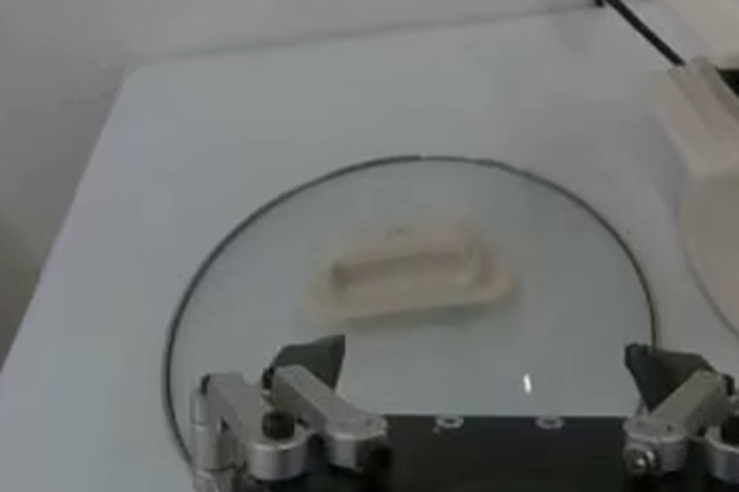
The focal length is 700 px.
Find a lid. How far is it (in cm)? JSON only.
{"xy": [443, 259], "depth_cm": 39.8}
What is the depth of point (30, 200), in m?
0.694
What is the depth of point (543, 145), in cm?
52.3
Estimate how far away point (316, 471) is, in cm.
15.1
